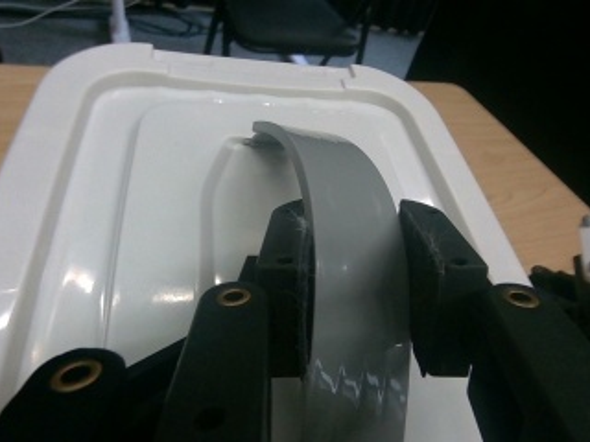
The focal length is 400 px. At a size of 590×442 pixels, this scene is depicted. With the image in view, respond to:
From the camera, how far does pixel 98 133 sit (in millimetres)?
176

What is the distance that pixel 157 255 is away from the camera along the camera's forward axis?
0.465 ft

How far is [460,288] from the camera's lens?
74 millimetres

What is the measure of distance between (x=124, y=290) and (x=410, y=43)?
253.1cm

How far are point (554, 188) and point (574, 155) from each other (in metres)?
0.419

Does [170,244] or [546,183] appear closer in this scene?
[170,244]

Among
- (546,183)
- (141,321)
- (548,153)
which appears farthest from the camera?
(548,153)

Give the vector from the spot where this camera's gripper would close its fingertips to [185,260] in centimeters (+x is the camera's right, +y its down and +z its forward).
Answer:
(-5.4, 0.6, 2.9)

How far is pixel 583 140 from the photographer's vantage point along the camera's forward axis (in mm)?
780

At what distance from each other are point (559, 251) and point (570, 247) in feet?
0.068

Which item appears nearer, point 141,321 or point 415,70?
point 141,321

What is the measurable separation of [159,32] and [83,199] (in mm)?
1843

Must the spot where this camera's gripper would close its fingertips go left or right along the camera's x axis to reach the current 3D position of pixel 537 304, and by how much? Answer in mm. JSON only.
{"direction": "right", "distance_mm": 26}

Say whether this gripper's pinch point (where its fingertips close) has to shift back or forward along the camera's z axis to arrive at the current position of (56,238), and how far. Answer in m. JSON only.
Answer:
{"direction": "forward", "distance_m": 0.026}

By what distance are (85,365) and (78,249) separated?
88mm

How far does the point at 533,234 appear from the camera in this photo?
0.413 metres

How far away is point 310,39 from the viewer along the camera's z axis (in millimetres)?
1046

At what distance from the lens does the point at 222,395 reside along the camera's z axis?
0.169ft

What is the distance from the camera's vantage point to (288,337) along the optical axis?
0.253ft

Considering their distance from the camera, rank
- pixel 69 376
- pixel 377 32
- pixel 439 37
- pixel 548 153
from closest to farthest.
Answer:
pixel 69 376
pixel 548 153
pixel 439 37
pixel 377 32

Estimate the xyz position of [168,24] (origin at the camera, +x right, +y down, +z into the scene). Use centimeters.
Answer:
(-55.9, -87.4, 180.5)

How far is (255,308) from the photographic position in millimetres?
69

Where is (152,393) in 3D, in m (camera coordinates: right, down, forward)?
(-0.023, 0.028, 0.066)

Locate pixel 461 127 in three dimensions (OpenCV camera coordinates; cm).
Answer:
(23.0, -12.8, 53.8)

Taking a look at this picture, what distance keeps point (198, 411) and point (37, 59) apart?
179.0cm

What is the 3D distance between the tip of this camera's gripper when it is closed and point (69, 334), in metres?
0.083

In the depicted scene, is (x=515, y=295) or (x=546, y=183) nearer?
(x=515, y=295)
